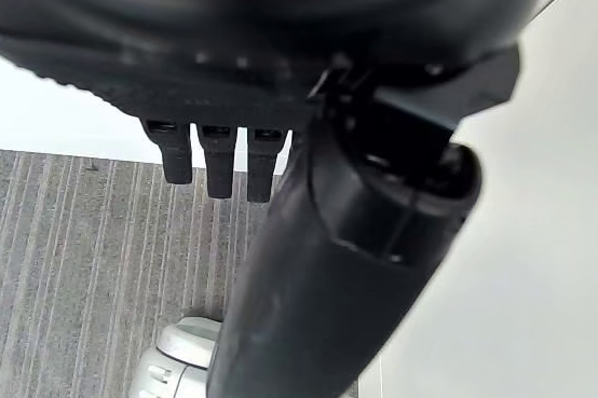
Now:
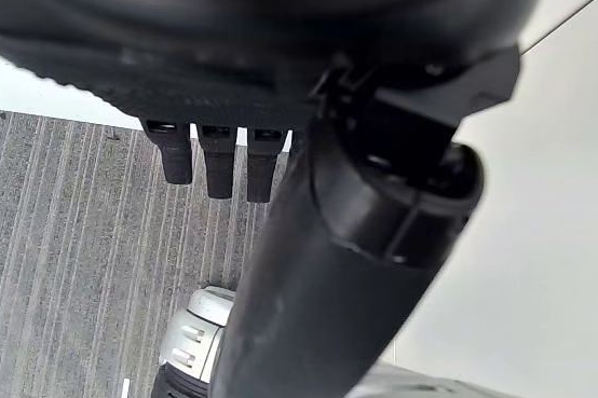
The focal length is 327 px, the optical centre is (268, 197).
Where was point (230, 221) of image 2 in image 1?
[212, 245]
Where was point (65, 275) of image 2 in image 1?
[43, 310]
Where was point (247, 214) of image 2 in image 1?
[229, 237]
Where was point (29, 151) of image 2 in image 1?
[7, 186]
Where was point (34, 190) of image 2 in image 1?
[11, 225]
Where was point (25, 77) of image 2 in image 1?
[1, 114]
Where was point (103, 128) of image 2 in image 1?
[81, 160]
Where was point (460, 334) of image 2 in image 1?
[436, 344]
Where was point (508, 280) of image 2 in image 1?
[472, 287]
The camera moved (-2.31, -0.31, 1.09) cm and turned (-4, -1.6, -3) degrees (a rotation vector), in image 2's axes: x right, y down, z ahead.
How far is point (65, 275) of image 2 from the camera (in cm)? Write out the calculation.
Same point in image 1: (43, 310)
Lens distortion: small
Without the rotation = (43, 310) rotated by (4, 1.6, 3) degrees = (56, 272)
Parallax in x = 56 - 65 = -9 px, too small to triangulate
Depth by eye ≈ 60.7 cm
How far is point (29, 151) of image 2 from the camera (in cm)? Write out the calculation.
Same point in image 1: (7, 186)
Lens distortion: small
Without the rotation = (7, 186) rotated by (4, 1.6, 3) degrees = (22, 150)
Parallax in x = 22 - 29 = -7 px, too small to triangulate
Depth by eye ≈ 64.5 cm
